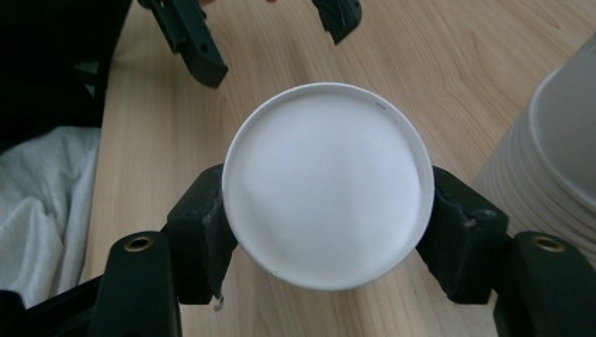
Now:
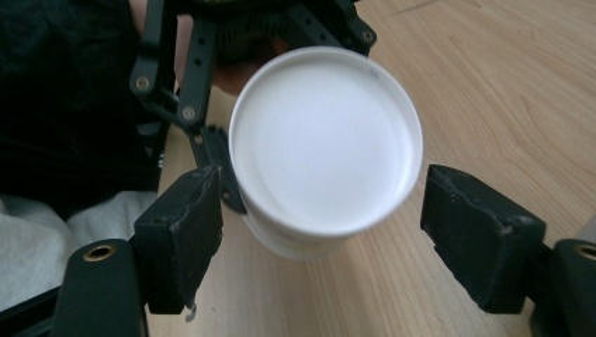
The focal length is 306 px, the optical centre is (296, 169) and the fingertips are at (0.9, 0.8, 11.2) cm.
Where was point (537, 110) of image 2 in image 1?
[483, 46]
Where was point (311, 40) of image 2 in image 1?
out of view
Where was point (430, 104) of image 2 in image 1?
[385, 38]
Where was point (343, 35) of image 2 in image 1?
out of view
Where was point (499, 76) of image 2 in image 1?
[454, 10]
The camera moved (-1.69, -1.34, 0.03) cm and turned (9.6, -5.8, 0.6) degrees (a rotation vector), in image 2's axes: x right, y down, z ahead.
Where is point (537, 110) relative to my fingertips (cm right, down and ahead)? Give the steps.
Match in image 1: (483, 46)
Lens distortion: small
Without the rotation = (483, 46) rotated by (-9.6, 5.8, -0.6) degrees = (516, 94)
Shift in x = 516 - 537 = -21 px
Pixels from centre = 516 - 296 = 220 px
Depth = (focal length * move right - pixels from centre * move ahead) / shift = (306 * (-1.69) - 220 * 0.03) / (-21) = (-517.14 - 6.6) / (-21) = -523.74 / (-21) = 24.9 cm
Right of the camera: about 19.8 cm
Down from the camera: about -4.9 cm
Offset = (right, down, depth) - fingertips = (19.8, -4.9, 24.9) - (0.9, 0.8, 11.2) = (18.9, -5.7, 13.7) cm
Is that point where the fingertips would close? no
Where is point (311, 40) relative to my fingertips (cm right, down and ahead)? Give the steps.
Match in image 1: out of view, so can't triangulate
Depth by eye: about 15.0 cm
Right of the camera = (x - centre x) * depth / focal length = (311 - 296) * 15.0 / 306 = 0.7 cm
Down from the camera = (y - centre y) * depth / focal length = (40 - 169) * 15.0 / 306 = -6.3 cm
Offset = (right, down, depth) - fingertips = (0.7, -6.3, 15.0) - (0.9, 0.8, 11.2) = (-0.2, -7.1, 3.8) cm
Is that point where the fingertips would close? no
